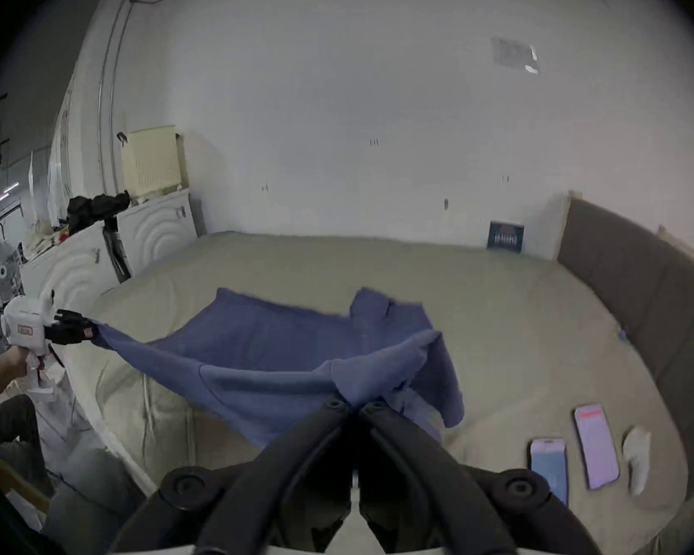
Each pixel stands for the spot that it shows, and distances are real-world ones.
Measured point to point, the spot at (485, 117) and the spot at (397, 440) are 1187 millimeters apart.
The camera's distance to the spot at (520, 281) is greater than its distance to the spot at (397, 440) by 598 millimeters.
The camera's distance to the spot at (485, 117) comes out to 771 millimeters.
